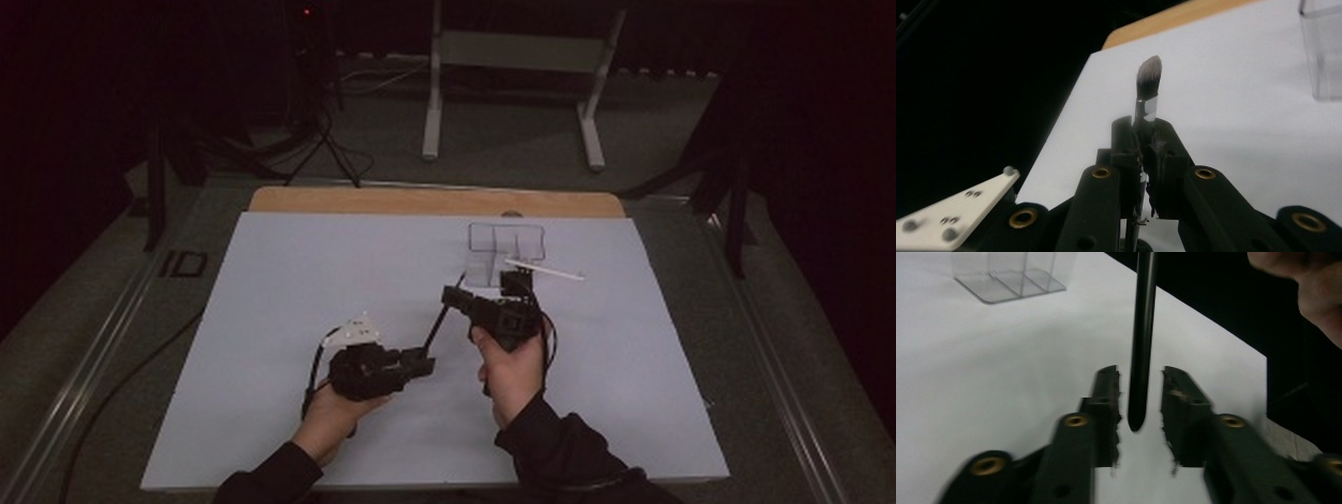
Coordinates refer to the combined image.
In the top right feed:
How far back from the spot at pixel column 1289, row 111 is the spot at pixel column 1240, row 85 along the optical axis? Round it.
5 cm
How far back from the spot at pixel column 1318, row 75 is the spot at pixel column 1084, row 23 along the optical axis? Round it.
110 cm
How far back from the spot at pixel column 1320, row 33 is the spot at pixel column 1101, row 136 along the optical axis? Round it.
23 cm
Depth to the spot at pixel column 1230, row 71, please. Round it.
30 cm
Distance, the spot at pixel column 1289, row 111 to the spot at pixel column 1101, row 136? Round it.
26 cm
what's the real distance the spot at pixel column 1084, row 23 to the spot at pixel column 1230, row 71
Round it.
117 cm
